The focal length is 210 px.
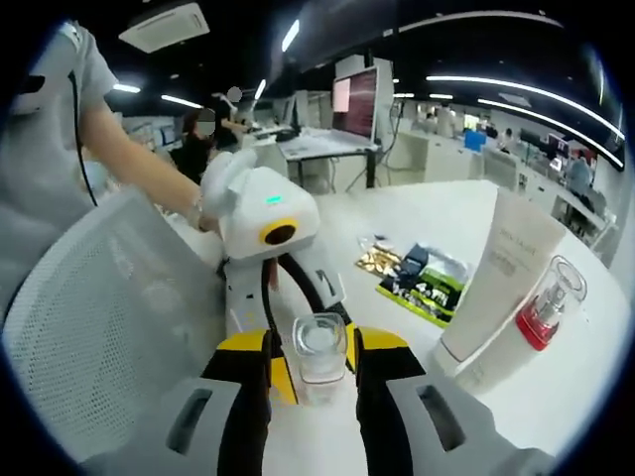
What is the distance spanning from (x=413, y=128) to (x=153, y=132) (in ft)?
18.314

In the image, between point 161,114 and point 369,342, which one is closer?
point 369,342

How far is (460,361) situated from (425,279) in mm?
156

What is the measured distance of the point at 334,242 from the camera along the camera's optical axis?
39.0 cm

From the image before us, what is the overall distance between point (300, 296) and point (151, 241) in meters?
0.213

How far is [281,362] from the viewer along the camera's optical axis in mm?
145

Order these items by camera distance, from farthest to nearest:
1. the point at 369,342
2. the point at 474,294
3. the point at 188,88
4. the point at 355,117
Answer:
the point at 188,88 → the point at 355,117 → the point at 474,294 → the point at 369,342

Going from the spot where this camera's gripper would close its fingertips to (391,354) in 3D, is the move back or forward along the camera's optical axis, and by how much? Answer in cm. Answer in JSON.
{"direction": "back", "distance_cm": 5.0}

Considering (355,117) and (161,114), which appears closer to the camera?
(355,117)

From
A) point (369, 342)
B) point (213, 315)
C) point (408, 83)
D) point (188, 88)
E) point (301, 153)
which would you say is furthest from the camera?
point (408, 83)

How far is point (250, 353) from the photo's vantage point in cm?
8.0

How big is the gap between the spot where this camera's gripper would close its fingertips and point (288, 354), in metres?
0.116

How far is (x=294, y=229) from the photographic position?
146mm

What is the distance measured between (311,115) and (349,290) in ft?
17.161

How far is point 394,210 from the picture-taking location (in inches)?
19.32

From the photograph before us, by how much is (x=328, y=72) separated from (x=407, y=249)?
5.159 meters

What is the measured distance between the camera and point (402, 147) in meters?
3.098

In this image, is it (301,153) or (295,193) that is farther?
(301,153)

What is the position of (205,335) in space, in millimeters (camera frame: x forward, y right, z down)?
(218, -135, 120)

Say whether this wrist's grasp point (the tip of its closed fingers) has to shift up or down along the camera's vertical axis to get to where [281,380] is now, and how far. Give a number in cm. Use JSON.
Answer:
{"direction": "down", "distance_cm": 5.6}

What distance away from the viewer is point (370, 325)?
0.235 m

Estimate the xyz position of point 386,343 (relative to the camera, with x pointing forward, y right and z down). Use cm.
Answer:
(8.8, 3.5, 5.0)

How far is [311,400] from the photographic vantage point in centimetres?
16.1

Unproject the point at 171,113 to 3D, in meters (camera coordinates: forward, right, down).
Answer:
(3.356, -3.286, -2.898)

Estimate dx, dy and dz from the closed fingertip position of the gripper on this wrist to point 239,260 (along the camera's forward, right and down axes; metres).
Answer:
(0.028, -0.069, -0.039)

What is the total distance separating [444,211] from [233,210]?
541 millimetres

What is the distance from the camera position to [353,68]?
2.978 meters
